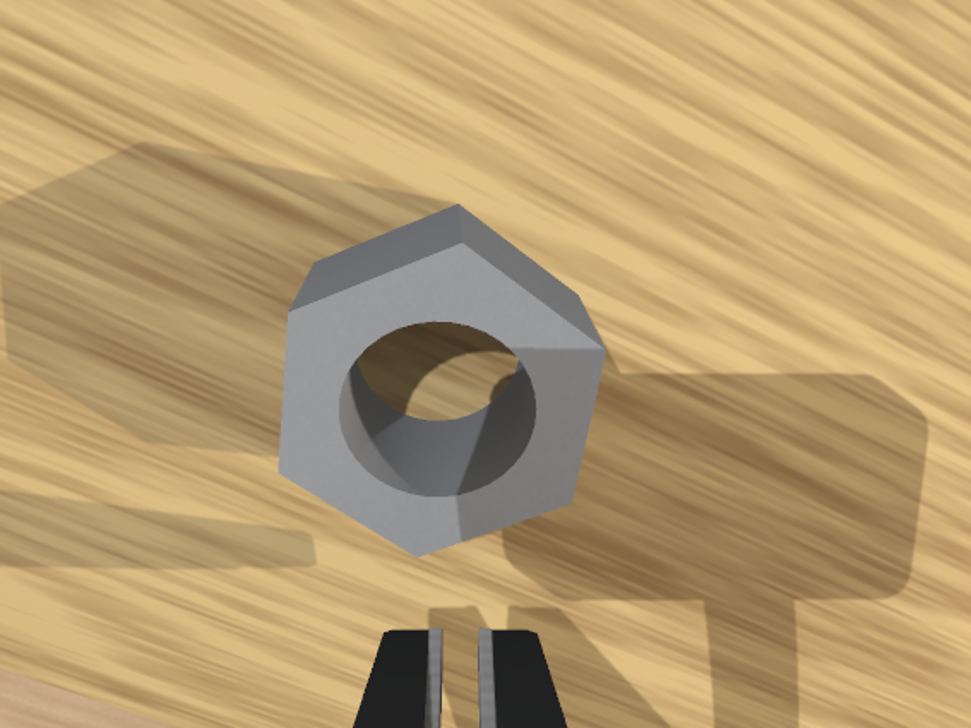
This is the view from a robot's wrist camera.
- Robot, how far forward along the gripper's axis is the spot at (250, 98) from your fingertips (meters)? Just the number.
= 0.02
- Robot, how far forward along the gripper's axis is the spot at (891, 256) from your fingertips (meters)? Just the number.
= 0.02
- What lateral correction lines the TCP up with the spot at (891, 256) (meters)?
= right by 0.06
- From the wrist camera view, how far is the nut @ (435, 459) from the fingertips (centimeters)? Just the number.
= 3
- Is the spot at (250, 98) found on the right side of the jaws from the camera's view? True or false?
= False.
